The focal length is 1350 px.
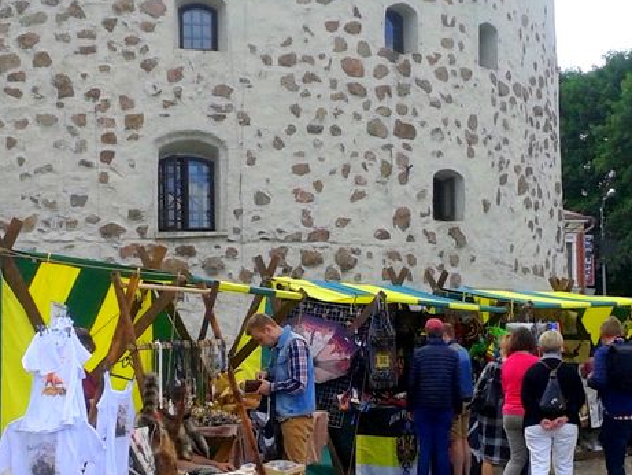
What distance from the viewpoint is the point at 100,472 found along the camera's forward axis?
24.9ft

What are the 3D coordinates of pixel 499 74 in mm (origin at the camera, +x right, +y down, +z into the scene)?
(2532, -2235, 18869)

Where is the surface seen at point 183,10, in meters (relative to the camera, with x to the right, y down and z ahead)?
(-1.65, -2.80, 16.85)

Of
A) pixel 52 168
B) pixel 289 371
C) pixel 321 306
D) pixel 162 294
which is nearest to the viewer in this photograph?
pixel 162 294

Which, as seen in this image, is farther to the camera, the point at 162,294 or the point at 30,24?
the point at 30,24

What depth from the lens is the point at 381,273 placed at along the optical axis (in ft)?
56.1

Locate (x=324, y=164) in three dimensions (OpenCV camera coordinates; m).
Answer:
(0.10, -0.90, 16.83)

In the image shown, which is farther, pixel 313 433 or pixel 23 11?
pixel 23 11

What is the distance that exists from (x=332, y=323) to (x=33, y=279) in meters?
4.13

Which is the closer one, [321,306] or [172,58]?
[321,306]

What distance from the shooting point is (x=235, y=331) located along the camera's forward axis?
53.9 ft

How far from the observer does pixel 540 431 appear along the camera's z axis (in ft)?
36.6

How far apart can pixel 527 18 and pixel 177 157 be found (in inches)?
233

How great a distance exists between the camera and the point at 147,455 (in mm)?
8356

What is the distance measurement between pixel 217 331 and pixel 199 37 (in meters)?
6.87

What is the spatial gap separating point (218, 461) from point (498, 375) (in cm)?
345

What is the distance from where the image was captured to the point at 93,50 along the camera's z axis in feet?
53.3

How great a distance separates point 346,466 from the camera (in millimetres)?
13286

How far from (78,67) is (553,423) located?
7891 mm

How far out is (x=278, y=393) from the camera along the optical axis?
1117cm

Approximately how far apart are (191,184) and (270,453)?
600 centimetres

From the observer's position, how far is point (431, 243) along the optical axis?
695 inches

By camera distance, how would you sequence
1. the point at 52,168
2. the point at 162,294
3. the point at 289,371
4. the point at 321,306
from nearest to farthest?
1. the point at 162,294
2. the point at 289,371
3. the point at 321,306
4. the point at 52,168
